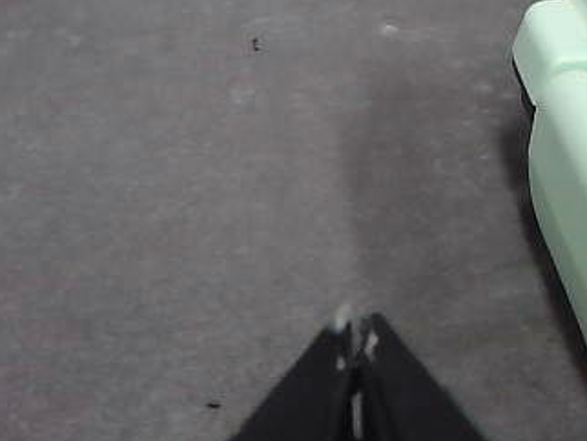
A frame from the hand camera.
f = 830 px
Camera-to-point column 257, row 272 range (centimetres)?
30.9 cm
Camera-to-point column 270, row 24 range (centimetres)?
47.2 cm
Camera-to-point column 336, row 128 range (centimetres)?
38.1 cm
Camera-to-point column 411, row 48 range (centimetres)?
43.9 cm
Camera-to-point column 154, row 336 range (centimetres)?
28.9 cm
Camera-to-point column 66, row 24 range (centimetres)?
48.7 cm
